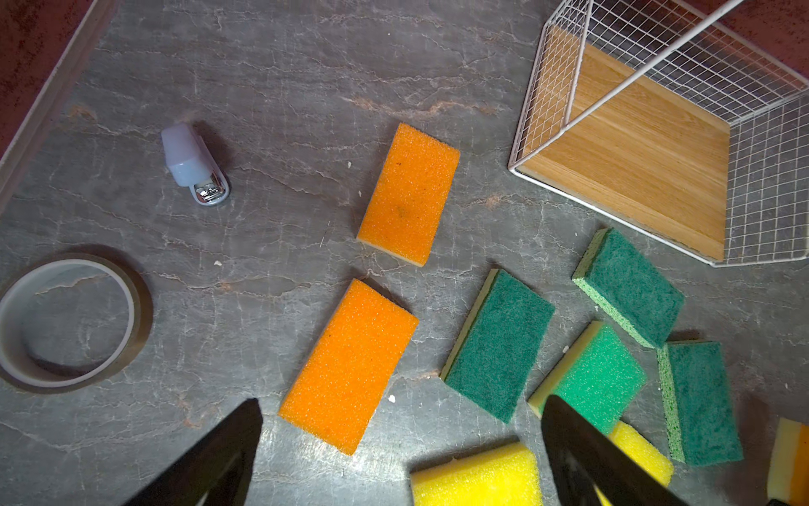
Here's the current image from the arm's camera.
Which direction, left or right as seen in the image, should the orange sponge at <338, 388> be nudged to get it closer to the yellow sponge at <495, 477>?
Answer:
right
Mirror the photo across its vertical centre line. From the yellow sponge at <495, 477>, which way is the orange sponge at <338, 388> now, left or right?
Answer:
right
